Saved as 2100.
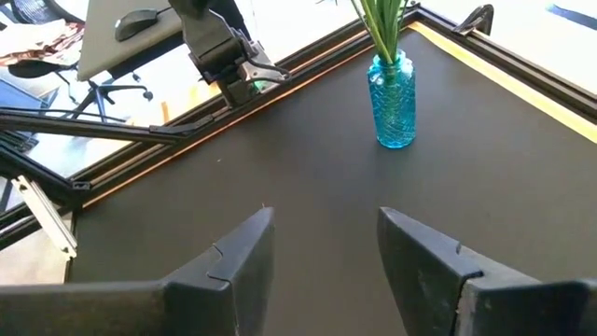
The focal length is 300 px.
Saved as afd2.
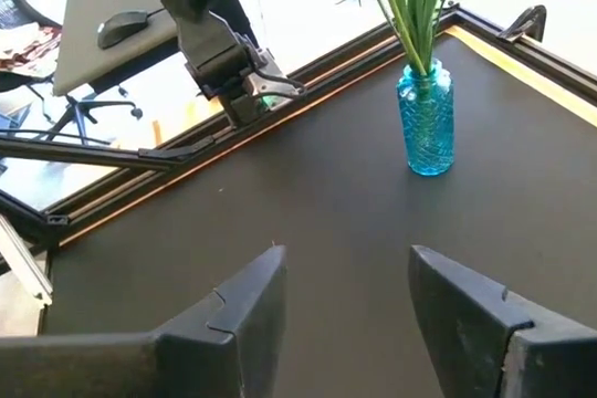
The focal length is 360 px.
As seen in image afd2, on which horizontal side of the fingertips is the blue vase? right
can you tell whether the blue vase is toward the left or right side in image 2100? right
